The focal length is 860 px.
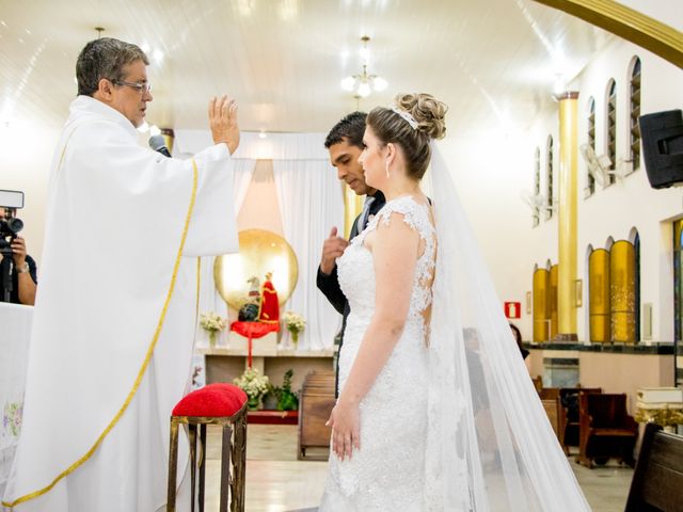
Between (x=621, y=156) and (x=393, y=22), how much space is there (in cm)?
336

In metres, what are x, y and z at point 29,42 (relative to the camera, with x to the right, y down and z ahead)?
(-4.30, -2.95, 11.84)

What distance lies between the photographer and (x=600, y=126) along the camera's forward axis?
1192 cm

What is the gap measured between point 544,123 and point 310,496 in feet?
36.1

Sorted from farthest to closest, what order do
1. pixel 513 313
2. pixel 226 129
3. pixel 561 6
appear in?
pixel 513 313
pixel 561 6
pixel 226 129

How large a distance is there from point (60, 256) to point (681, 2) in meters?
4.60

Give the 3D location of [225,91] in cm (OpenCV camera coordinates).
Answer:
(-193, -275, 1431)

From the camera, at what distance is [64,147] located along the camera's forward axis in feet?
10.5

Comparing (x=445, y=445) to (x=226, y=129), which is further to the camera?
(x=226, y=129)

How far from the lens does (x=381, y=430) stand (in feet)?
9.01

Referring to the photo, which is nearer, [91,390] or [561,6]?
[91,390]

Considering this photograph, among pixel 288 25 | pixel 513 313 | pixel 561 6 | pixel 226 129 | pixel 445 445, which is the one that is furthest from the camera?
pixel 513 313

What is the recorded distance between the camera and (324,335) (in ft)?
54.0

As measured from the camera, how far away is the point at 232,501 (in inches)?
136

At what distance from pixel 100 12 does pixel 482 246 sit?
31.5 feet

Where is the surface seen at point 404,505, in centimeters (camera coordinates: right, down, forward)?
(20, 79, 273)

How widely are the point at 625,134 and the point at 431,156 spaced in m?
8.48

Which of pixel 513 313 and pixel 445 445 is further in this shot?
pixel 513 313

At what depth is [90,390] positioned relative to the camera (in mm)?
3057

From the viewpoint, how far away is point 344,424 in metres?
2.72

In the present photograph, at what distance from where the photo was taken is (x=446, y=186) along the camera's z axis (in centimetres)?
303

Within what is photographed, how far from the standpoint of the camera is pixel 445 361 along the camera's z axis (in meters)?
2.81

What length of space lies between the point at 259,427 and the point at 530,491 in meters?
10.8
